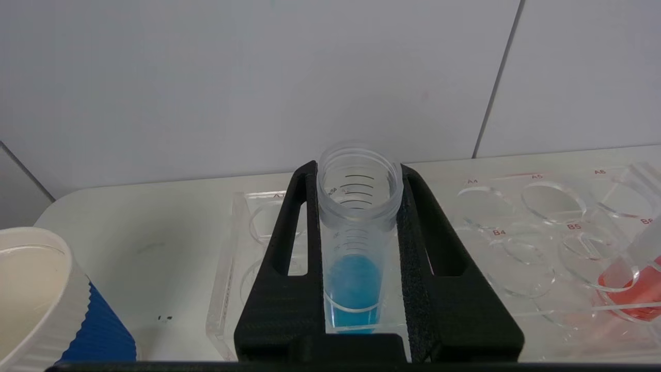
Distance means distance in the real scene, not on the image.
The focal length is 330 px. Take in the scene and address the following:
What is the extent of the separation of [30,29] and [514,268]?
1.203 ft

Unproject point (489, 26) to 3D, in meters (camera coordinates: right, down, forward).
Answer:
(0.114, -0.111, 0.232)

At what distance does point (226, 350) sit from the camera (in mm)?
214

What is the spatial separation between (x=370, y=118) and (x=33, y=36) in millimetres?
249

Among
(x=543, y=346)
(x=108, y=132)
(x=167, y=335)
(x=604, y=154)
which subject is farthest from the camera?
(x=604, y=154)

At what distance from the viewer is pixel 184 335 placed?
22.3cm

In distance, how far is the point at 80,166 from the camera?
1.004ft

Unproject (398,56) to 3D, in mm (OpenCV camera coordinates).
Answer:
(53, -94, 247)

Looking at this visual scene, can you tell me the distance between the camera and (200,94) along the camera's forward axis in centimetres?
26.2

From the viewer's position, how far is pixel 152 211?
304mm

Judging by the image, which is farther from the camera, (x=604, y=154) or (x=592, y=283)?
(x=604, y=154)

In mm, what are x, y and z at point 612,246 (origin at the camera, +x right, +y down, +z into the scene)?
(215, 47, 248)

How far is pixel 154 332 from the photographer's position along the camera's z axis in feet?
0.741

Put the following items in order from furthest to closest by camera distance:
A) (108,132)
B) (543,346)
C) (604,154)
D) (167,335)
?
(604,154) → (108,132) → (167,335) → (543,346)

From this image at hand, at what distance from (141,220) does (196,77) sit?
0.139m

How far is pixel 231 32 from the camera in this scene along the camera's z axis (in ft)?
0.755

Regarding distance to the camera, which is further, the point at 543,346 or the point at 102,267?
the point at 102,267

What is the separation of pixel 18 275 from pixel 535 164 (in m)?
0.381

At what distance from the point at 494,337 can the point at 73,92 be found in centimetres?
31.5

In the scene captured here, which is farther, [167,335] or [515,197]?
[515,197]

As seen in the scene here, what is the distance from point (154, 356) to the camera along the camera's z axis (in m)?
0.216

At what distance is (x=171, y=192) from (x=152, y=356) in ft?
0.499

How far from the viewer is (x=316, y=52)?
0.796ft
